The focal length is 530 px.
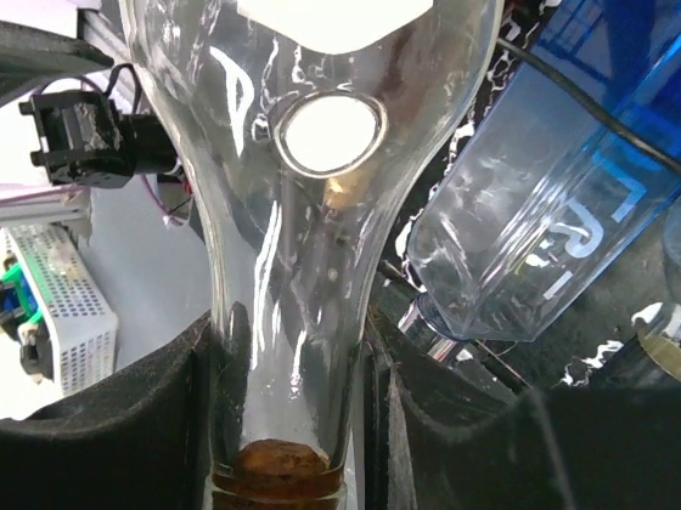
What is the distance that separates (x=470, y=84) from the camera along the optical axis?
101 millimetres

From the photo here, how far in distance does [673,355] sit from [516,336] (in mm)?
64

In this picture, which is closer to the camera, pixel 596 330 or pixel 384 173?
pixel 384 173

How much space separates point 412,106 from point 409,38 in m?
0.012

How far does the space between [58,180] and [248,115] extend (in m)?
0.448

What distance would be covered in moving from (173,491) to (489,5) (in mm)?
96

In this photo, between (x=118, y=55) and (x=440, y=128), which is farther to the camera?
(x=118, y=55)

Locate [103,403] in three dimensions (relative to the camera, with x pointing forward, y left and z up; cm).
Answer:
(7.3, 3.3, -2.1)

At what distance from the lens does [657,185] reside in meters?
0.215

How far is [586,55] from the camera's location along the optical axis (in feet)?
0.625

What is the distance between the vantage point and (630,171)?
22.1cm

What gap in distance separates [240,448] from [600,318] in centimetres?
22.7

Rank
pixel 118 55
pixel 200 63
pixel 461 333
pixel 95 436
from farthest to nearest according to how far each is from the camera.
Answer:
1. pixel 118 55
2. pixel 461 333
3. pixel 200 63
4. pixel 95 436

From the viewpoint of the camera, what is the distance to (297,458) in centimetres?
10.3

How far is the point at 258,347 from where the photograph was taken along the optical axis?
10.5 cm

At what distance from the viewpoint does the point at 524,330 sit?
241mm

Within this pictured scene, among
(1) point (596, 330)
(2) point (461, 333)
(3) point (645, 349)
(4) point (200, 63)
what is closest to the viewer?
(4) point (200, 63)

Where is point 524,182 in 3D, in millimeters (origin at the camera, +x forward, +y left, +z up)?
(212, -73, 29)

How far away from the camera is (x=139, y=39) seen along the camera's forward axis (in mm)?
92

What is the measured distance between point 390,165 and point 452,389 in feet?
0.138

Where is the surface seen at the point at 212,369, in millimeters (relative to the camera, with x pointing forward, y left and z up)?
(106, 26, -23)

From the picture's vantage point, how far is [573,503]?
0.032 metres
